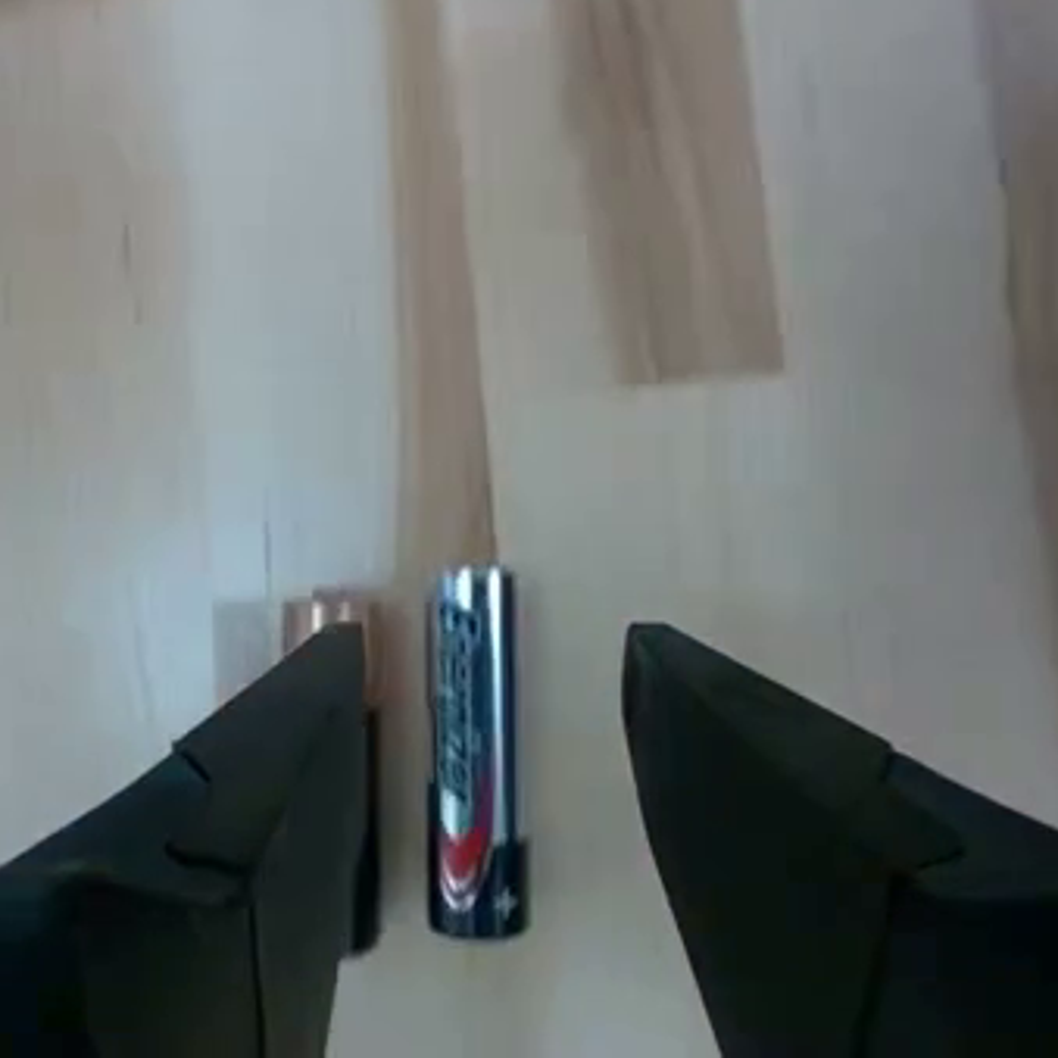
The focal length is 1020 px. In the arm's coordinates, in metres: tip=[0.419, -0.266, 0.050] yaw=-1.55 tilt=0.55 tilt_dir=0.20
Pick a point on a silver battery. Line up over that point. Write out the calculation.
Silver battery: pixel (463, 753)
Going straight down, the gripper lands at: (495, 686)
Error right in the picture ≈ -0.005 m
Error up in the picture ≈ -0.009 m
Picture right, in the arm's axes = (cos(yaw), sin(yaw)) = (cos(-1.55), sin(-1.55)) = (0.021, -1.000)
Picture up, in the arm's axes = (-sin(yaw), cos(yaw)) = (1.000, 0.021)
Move = error right × picture right + error up × picture up = -0.005 × (0.021, -1.000) + (-0.009) × (1.000, 0.021) = (-0.009, 0.005) m
Goal = tip + move = (0.419, -0.266) + (-0.009, 0.005) = (0.410, -0.261) m
Length of the move = √((-0.009)² + 0.005²) = 0.010 m
Already lined up (within 0.02 m)? 0.010 < 0.02, so yes
